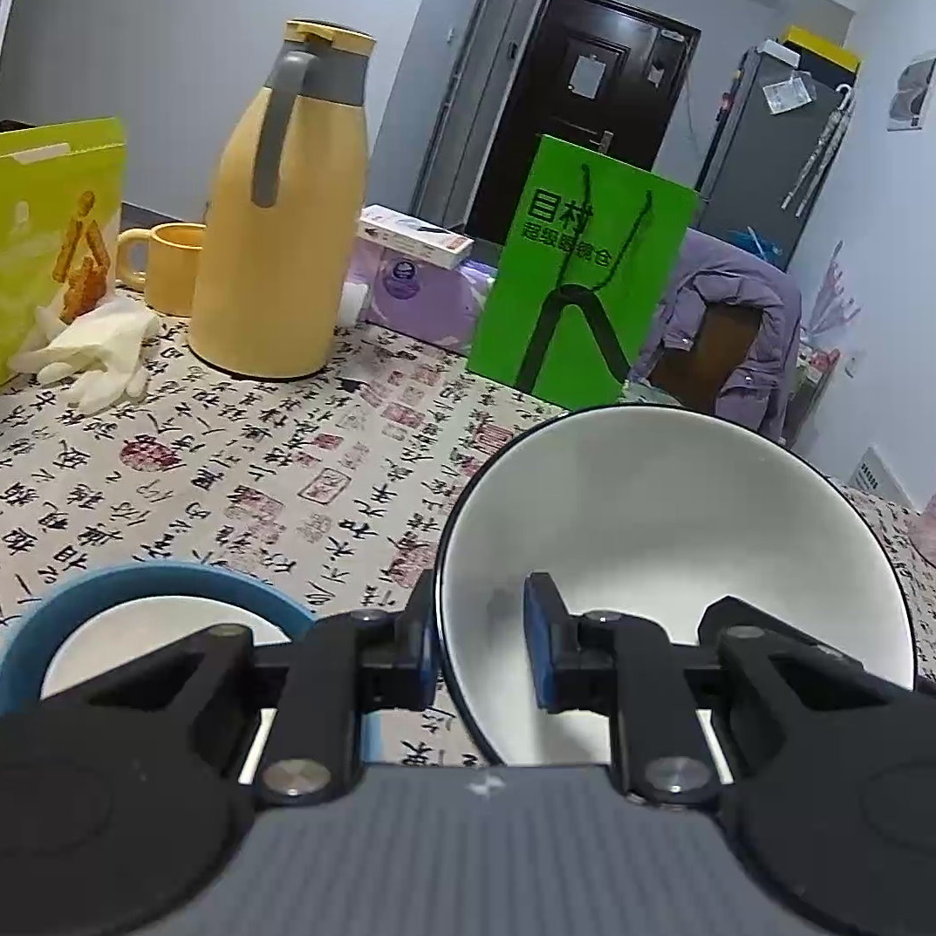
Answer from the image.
To get to the green paper bag at [596, 233] in this view, which way must the yellow jug slide, left or right?
right
In the image, to move the yellow jug to the white bowl at [654, 513], is the direction down or up?
down
Which direction, right or left, gets the white bowl at [654, 513] over to the yellow jug?
left
To get to the green paper bag at [596, 233], does the white bowl at [654, 513] need to travel up or down in the frame?
up
Suppose the fingers open to 300 millimetres. Is the green paper bag at [596, 233] narrow enough to slip between them?
yes
